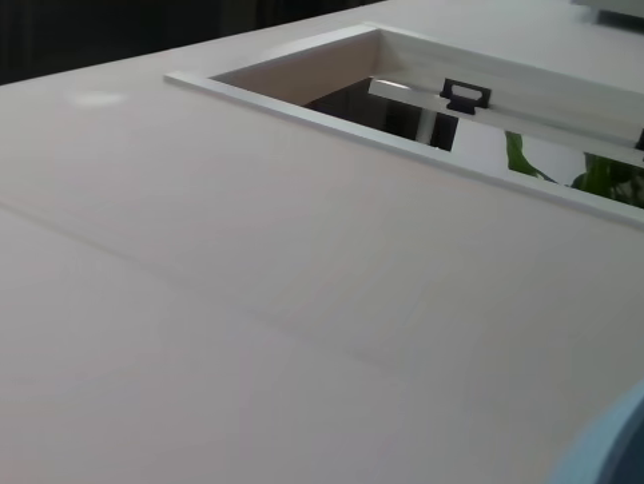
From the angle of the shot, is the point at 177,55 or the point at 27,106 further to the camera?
the point at 177,55

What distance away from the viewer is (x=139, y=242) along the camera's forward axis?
0.92 m

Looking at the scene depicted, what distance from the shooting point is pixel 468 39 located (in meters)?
2.35

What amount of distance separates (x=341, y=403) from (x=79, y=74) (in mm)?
970

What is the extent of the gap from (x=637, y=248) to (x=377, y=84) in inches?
48.83

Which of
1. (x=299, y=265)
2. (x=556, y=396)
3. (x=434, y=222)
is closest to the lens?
(x=556, y=396)

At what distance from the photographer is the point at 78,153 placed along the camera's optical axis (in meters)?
1.13

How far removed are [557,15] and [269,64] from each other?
1708 millimetres

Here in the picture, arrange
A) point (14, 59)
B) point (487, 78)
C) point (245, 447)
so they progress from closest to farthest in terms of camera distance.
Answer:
1. point (245, 447)
2. point (487, 78)
3. point (14, 59)

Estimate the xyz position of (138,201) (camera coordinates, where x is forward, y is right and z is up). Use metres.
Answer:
(1.017, -0.231, 0.051)

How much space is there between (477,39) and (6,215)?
1744 millimetres

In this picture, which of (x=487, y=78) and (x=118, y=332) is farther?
(x=487, y=78)

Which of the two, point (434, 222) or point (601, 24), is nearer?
point (434, 222)

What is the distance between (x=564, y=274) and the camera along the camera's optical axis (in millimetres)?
1018

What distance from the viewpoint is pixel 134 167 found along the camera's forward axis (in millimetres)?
1114

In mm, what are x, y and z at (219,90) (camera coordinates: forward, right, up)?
(1465, -184, 274)

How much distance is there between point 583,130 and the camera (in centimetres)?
206.1

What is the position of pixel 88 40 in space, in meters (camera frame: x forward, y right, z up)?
(4.005, -1.147, 0.991)

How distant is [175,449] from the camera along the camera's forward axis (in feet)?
2.07

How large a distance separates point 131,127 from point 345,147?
0.34m

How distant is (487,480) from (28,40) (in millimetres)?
3523

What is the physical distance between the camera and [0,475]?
582 millimetres

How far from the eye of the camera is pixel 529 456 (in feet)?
2.29
